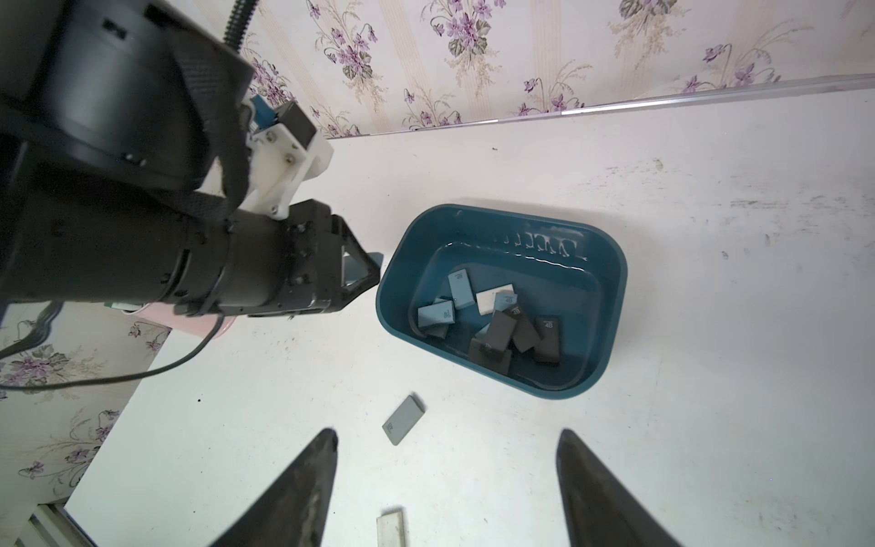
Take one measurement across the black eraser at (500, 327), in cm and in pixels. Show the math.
True size ≈ 3.7 cm
Opposite edges: (490, 349), (507, 315)
Apparent size = √((507 − 490)² + (349 − 315)²) = 38 px
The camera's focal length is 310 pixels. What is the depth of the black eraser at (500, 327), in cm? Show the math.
Depth = focal length × true size / apparent size = 310 × 3.7 / 38 = 30.2 cm
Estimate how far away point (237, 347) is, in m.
0.491
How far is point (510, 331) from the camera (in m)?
0.313
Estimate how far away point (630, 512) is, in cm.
6.4
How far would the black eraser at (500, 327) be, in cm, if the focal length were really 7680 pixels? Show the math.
Depth = focal length × true size / apparent size = 7680 × 3.7 / 38 = 747.8 cm
